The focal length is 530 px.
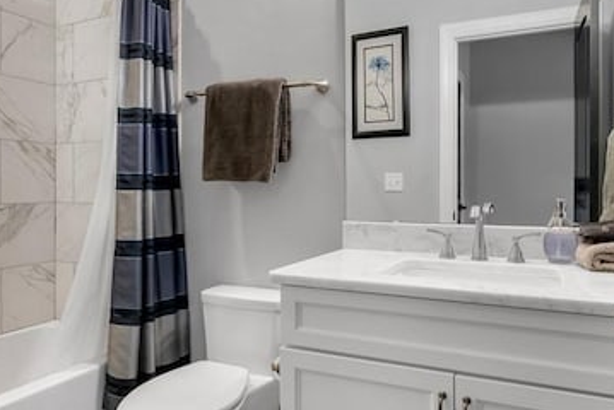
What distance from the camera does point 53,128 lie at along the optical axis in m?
2.53

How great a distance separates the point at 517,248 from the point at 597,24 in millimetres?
694

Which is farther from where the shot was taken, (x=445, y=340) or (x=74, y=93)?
(x=74, y=93)

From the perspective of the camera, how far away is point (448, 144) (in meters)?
1.75

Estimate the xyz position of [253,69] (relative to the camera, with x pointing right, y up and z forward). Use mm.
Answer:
(-208, 534, 2074)

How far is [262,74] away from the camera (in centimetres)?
205

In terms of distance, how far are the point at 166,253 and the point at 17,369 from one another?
83cm

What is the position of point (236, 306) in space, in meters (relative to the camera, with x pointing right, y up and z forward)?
(-0.25, -0.36, 1.93)

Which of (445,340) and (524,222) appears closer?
(445,340)

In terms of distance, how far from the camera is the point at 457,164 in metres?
1.75

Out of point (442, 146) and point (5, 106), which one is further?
point (5, 106)

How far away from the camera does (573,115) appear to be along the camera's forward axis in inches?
62.8

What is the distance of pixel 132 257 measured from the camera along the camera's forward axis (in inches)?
78.2

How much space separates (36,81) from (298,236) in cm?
146

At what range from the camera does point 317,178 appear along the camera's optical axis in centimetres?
198

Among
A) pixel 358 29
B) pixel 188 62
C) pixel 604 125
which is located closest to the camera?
pixel 604 125

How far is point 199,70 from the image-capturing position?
2.19 metres

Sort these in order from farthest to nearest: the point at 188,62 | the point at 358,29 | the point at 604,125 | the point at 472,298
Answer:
1. the point at 188,62
2. the point at 358,29
3. the point at 604,125
4. the point at 472,298

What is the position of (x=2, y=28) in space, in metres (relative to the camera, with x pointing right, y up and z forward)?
(-1.32, 0.77, 2.29)

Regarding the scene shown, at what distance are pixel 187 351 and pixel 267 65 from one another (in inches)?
46.9

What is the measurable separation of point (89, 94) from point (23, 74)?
294 mm

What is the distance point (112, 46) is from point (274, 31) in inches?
29.7

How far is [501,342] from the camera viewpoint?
119 cm
